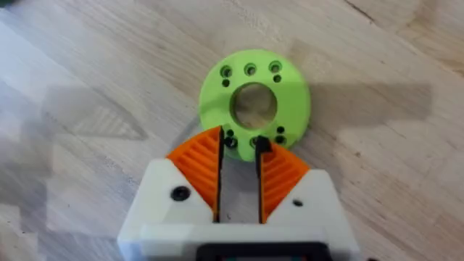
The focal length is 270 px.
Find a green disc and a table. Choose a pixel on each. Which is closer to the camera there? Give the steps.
Green disc: pixel (211, 101), depth ≈ 20.1 cm
Table: pixel (86, 59), depth ≈ 24.1 cm
Depths: 20.1 < 24.1
Closer: green disc
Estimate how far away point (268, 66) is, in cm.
20.6
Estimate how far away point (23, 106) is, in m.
0.253
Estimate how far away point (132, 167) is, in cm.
24.4
